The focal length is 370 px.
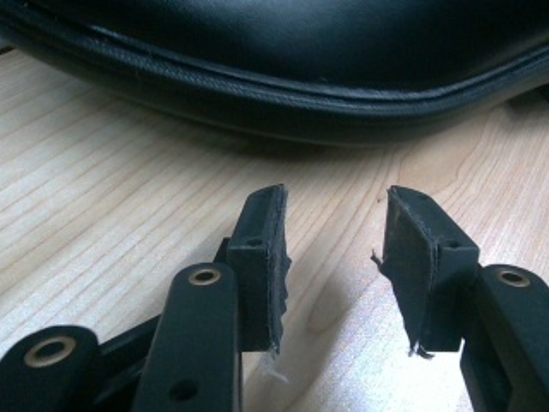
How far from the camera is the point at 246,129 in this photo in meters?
0.115

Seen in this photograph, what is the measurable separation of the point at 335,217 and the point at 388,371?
0.054 meters

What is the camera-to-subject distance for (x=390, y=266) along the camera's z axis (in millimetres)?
97

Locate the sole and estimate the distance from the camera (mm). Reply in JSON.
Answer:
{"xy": [299, 110], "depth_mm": 108}

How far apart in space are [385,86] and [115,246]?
0.098 m

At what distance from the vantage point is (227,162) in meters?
0.142

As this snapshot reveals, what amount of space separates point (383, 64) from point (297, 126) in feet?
0.113

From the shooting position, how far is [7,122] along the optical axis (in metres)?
0.137

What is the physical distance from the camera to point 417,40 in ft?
0.382

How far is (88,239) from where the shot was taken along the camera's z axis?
0.393 feet

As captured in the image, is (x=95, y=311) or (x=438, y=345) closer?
(x=438, y=345)

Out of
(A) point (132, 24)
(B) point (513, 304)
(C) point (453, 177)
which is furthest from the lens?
(C) point (453, 177)

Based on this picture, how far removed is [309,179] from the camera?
14.3cm

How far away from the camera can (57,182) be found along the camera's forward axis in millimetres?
128

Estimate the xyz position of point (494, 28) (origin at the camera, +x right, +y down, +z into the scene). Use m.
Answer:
(0.075, -0.060, 0.120)

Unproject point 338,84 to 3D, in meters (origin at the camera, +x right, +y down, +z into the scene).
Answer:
(0.020, -0.037, 0.112)

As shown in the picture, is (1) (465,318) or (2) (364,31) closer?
(1) (465,318)

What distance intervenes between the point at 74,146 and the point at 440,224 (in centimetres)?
12.3
